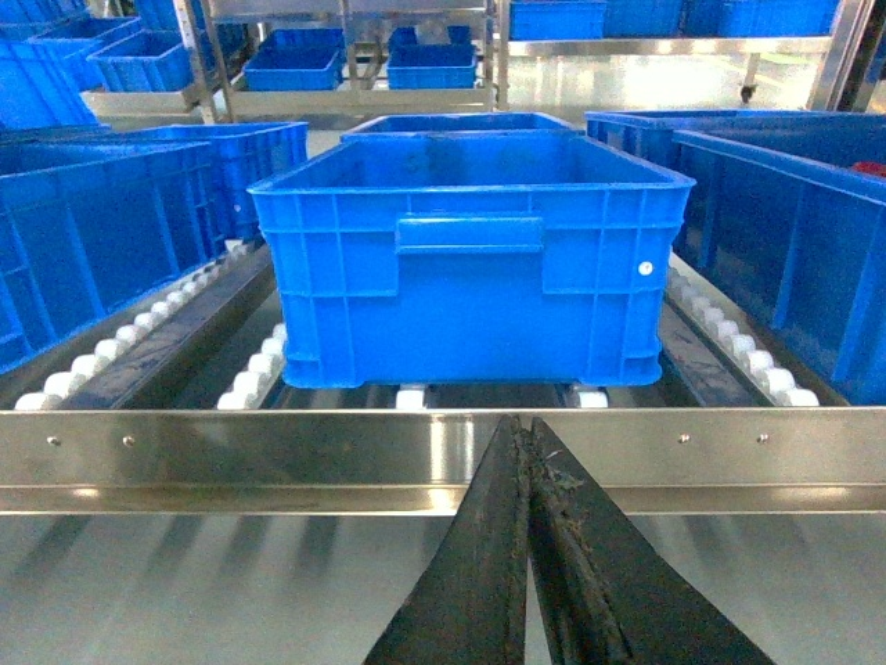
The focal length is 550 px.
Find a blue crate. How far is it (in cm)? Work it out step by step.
Position in the image: (413, 241)
Opposite edges: (275, 261), (668, 257)
Size in the image = sqrt((668 - 275)**2 + (261 - 257)**2) = 393 px
Physical size ~ 28.9 cm
Depth = focal length * physical size / size in the image = 550 * 28.9 / 393 = 40.4 cm
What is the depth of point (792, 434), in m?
0.376
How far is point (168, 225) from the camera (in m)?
0.700
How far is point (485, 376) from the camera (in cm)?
44.7
